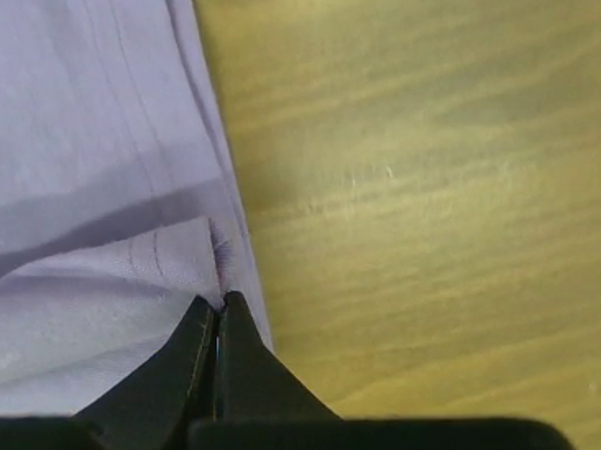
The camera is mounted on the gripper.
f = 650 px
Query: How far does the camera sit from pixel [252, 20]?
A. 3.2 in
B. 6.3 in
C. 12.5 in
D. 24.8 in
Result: B
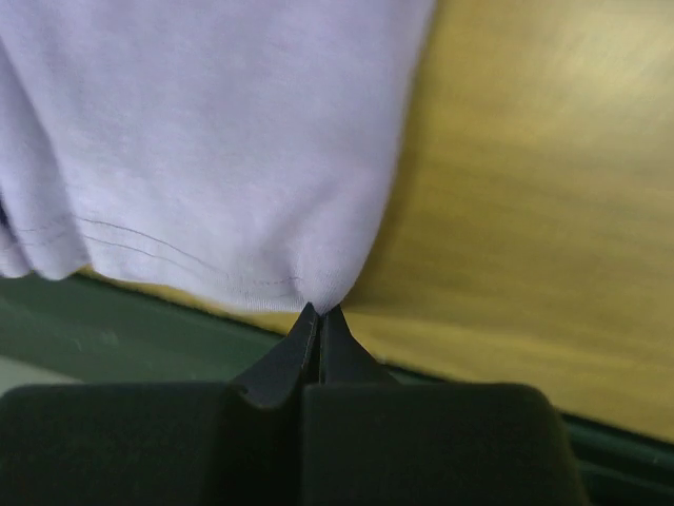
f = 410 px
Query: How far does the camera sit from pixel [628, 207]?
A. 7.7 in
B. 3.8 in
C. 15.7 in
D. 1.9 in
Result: B
